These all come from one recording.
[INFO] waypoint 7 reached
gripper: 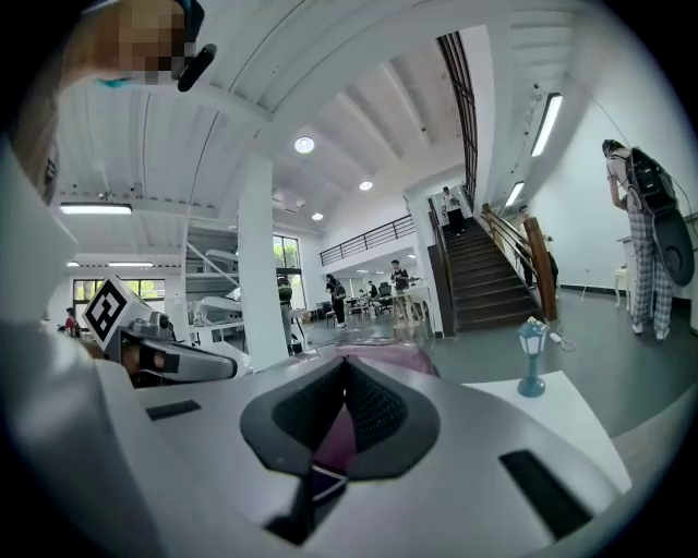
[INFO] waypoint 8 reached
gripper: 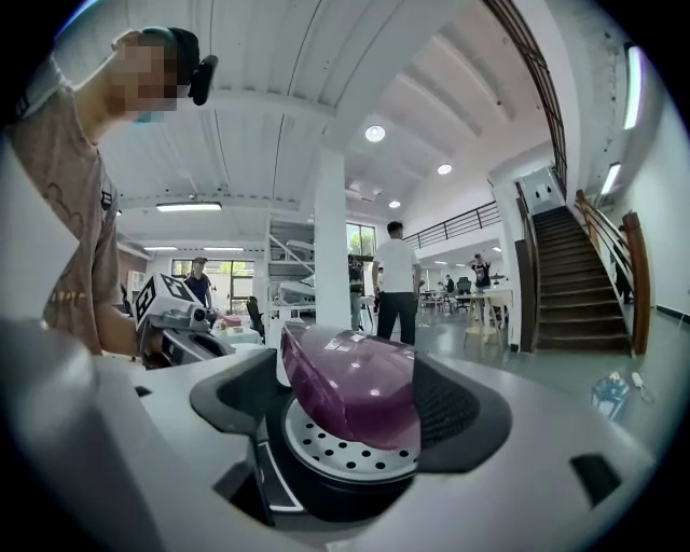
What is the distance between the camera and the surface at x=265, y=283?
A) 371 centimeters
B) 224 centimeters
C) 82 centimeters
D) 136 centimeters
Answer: D
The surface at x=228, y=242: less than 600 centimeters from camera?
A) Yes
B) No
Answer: A
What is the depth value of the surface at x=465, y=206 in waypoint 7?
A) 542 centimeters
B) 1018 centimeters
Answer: A
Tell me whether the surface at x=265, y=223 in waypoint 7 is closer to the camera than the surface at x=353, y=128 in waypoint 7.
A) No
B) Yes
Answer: B
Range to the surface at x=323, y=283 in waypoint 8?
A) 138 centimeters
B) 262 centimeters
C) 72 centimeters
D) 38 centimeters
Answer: A
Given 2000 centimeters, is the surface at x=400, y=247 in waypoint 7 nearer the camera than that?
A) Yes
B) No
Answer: A
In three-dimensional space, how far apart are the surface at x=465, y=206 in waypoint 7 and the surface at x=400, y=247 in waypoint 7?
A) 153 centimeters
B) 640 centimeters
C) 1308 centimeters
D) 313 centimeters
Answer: D
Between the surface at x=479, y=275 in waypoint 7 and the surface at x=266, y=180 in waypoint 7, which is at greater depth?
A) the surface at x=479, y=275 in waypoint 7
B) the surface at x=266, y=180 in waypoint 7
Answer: A
